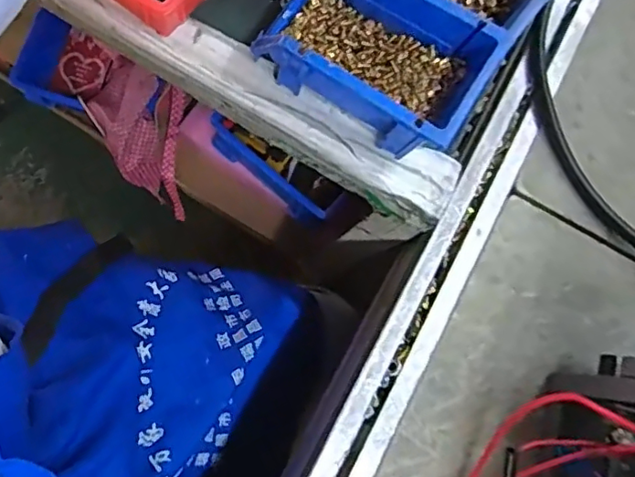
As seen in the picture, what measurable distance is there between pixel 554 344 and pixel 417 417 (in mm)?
124

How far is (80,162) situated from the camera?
1149 mm

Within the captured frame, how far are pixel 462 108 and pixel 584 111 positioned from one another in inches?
7.08

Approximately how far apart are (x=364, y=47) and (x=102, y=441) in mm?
380

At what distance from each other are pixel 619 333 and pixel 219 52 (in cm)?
38.0

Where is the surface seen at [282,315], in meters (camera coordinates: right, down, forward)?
(-0.041, 0.075, 0.604)

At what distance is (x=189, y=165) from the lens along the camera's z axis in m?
0.81

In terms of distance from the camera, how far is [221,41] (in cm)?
45.9

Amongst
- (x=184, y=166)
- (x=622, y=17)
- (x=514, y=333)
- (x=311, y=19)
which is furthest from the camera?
(x=184, y=166)

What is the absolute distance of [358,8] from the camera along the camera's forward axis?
0.46 meters

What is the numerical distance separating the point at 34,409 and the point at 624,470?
416 millimetres

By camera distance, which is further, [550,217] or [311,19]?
[550,217]

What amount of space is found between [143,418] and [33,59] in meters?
0.48

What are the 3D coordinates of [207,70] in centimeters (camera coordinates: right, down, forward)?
(-9.2, -14.1, 45.1)

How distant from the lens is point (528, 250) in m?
0.51

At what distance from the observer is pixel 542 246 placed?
50.8 cm

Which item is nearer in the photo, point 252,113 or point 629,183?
point 252,113

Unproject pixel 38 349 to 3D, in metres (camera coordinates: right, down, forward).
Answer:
(-0.222, 0.088, 0.436)

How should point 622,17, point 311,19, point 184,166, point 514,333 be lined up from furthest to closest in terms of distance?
point 184,166, point 622,17, point 514,333, point 311,19

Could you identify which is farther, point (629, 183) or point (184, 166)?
point (184, 166)

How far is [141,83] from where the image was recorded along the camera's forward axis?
27.51 inches

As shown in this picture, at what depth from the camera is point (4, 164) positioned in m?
1.12

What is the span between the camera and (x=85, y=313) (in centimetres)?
49.2
